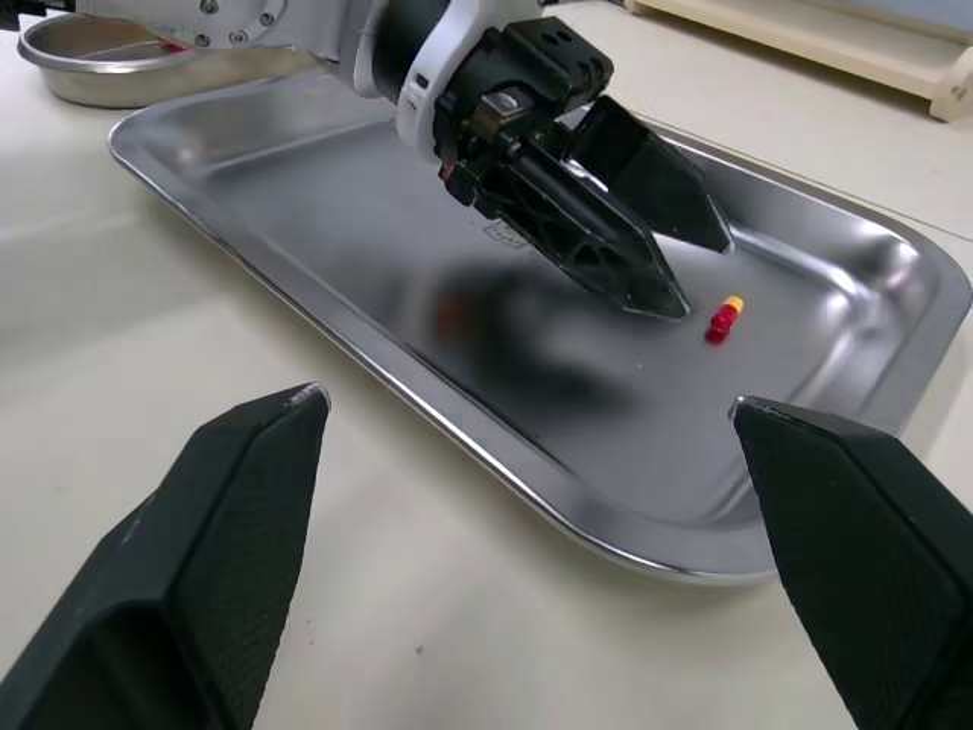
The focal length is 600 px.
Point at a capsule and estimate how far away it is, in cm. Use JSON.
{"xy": [724, 318], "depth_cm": 21.0}
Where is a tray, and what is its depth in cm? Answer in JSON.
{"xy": [589, 403], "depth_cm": 18.4}
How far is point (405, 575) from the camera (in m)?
0.140
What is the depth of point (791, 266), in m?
0.251
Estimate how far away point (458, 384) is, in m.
0.186
